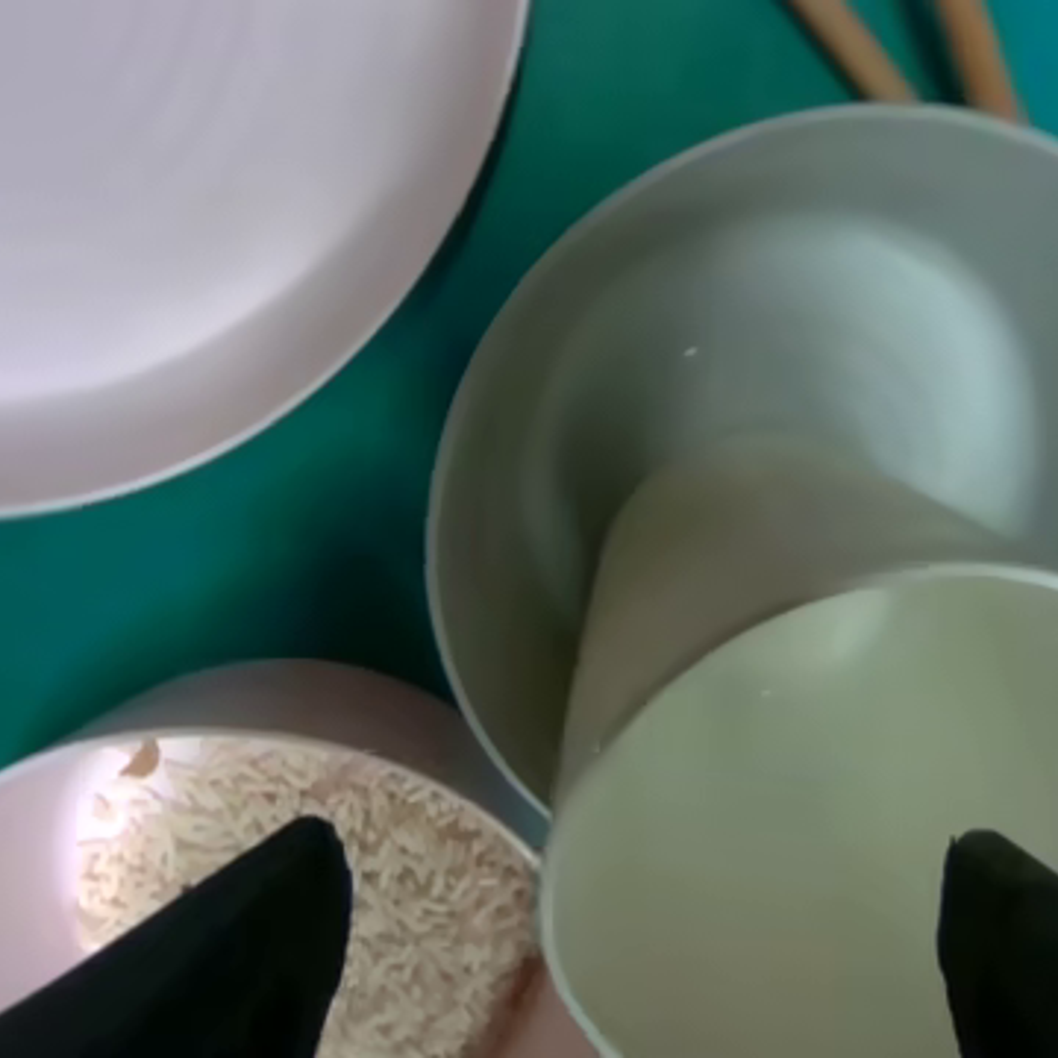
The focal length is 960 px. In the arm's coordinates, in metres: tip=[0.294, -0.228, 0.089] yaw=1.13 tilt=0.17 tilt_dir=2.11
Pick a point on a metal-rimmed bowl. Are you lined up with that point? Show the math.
Metal-rimmed bowl: pixel (880, 324)
Going straight down, the gripper lands at: (604, 592)
Offset right in the picture ≈ 0.047 m
Offset up in the picture ≈ 0.045 m
Picture right, in the arm's axes = (cos(yaw), sin(yaw)) = (cos(1.13), sin(1.13)) = (0.427, 0.904)
Picture up, in the arm's axes = (-sin(yaw), cos(yaw)) = (-0.904, 0.427)
Move = offset right × picture right + offset up × picture up = 0.047 × (0.427, 0.904) + 0.045 × (-0.904, 0.427) = (-0.021, 0.062) m
Target = tip + move = (0.294, -0.228) + (-0.021, 0.062) = (0.273, -0.166) m
Length of the move = √((-0.021)² + 0.062²) = 0.065 m
Lined up (within 0.02 m)? 0.065 ≥ 0.02, so no
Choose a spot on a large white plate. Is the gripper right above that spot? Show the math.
Large white plate: pixel (60, 239)
Going straight down, the gripper lands at: (604, 592)
Offset right in the picture ≈ -0.088 m
Offset up in the picture ≈ 0.058 m
Picture right, in the arm's axes = (cos(yaw), sin(yaw)) = (cos(1.13), sin(1.13)) = (0.427, 0.904)
Picture up, in the arm's axes = (-sin(yaw), cos(yaw)) = (-0.904, 0.427)
Move = offset right × picture right + offset up × picture up = -0.088 × (0.427, 0.904) + 0.058 × (-0.904, 0.427) = (-0.090, -0.055) m
Target = tip + move = (0.294, -0.228) + (-0.090, -0.055) = (0.204, -0.283) m
Length of the move = √((-0.090)² + (-0.055)²) = 0.105 m
Lined up (within 0.02 m)? 0.105 ≥ 0.02, so no
